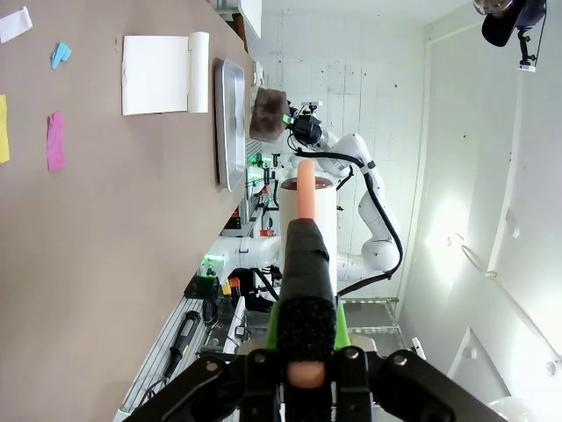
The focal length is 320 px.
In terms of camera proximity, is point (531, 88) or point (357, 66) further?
point (357, 66)

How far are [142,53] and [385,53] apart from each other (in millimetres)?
3825

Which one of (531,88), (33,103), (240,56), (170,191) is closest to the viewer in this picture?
(33,103)

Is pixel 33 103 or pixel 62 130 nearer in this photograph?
pixel 33 103

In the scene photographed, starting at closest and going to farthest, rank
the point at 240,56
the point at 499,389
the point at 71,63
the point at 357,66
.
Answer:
1. the point at 71,63
2. the point at 240,56
3. the point at 499,389
4. the point at 357,66

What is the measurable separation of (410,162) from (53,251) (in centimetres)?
414.0

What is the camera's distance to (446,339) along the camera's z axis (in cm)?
289.7

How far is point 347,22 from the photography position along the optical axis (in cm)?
329.9

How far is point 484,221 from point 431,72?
2.01m

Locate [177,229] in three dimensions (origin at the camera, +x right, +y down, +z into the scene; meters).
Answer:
(-0.187, 0.025, 0.558)

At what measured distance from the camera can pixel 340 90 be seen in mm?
3643

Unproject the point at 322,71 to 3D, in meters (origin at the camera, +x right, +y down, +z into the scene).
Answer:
(0.505, -1.748, 3.577)

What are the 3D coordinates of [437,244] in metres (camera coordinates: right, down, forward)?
(1.786, 0.328, 3.330)

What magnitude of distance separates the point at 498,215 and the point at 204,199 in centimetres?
239.4

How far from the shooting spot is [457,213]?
2890mm

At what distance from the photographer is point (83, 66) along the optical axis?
25.4 cm

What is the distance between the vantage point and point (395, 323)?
4344 millimetres

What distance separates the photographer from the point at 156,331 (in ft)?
1.49

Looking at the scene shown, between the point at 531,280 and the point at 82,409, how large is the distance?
2.42 m

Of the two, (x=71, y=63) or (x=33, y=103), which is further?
(x=71, y=63)

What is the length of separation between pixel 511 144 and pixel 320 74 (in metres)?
2.40

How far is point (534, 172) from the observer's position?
1.68m

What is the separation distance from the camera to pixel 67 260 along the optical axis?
0.26 metres
